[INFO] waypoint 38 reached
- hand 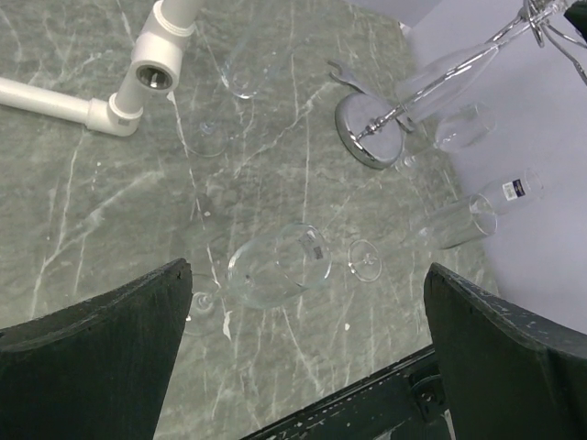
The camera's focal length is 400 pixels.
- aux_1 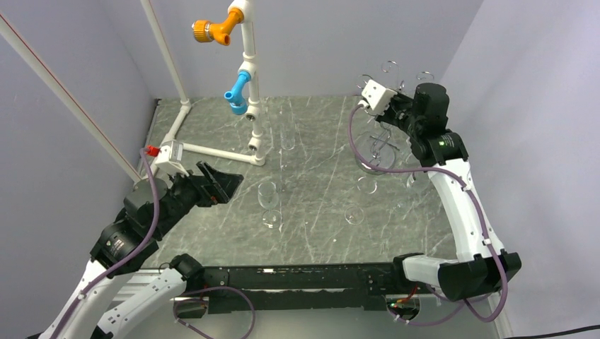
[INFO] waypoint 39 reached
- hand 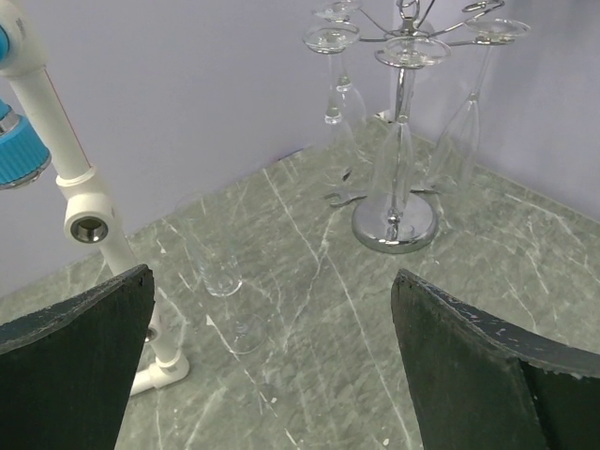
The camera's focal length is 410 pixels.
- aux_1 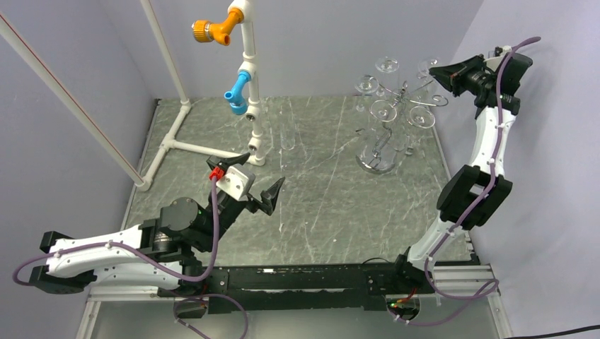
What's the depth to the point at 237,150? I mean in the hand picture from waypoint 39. About 33.2 inches
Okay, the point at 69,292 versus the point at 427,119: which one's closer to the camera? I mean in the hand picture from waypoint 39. The point at 69,292
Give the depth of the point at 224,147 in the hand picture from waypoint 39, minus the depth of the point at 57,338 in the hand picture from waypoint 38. 29.1 inches
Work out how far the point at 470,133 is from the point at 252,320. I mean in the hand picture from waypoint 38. About 17.8 inches
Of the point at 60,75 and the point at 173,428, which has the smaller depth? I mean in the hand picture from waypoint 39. The point at 173,428
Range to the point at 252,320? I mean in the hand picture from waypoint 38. About 18.8 inches
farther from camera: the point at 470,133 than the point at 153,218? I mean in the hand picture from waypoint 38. Yes
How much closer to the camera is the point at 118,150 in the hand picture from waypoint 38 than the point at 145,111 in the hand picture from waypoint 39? 9.1 inches
